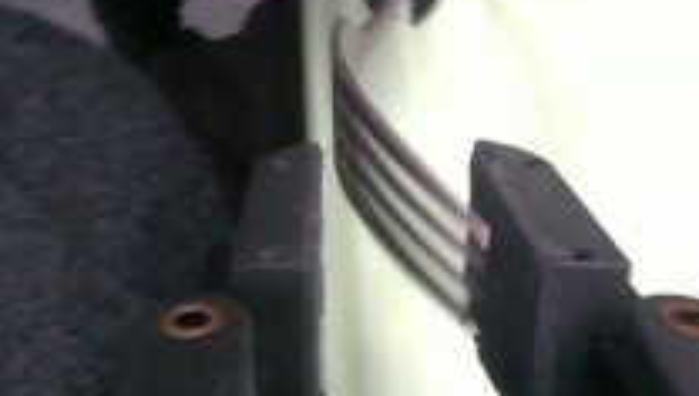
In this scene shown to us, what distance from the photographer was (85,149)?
0.853 ft

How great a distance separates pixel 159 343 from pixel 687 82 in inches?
7.97

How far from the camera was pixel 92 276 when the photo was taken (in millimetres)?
200

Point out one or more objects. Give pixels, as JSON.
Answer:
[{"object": "slim metal fork", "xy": [401, 203]}]

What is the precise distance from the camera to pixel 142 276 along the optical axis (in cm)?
23.4

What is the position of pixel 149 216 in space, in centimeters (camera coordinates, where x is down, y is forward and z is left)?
(0.6, 25.4, 7.0)

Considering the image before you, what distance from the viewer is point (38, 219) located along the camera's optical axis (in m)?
0.198

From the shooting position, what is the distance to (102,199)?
248mm

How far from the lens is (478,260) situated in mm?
96

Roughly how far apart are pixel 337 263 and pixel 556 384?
13.6 centimetres

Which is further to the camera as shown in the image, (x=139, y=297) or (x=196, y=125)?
(x=196, y=125)

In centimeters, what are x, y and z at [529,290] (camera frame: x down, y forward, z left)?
(1.0, 7.9, -1.9)

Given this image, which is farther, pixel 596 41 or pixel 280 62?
pixel 280 62

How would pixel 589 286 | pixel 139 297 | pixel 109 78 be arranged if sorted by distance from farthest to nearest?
1. pixel 109 78
2. pixel 139 297
3. pixel 589 286

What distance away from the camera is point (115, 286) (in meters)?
0.208

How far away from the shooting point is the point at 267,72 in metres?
0.340

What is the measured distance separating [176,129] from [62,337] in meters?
0.129

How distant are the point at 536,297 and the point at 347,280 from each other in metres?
0.134
